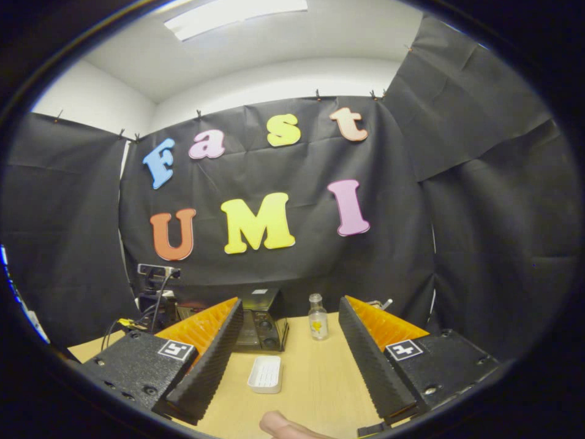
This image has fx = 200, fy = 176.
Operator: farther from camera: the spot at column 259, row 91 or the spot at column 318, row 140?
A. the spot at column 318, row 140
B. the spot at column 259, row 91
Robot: B
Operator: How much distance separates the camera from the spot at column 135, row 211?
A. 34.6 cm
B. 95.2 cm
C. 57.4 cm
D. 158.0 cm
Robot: B
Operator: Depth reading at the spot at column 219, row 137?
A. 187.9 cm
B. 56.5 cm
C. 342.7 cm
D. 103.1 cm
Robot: D
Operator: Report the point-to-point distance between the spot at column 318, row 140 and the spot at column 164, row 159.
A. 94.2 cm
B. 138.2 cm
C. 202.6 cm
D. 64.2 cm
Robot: A
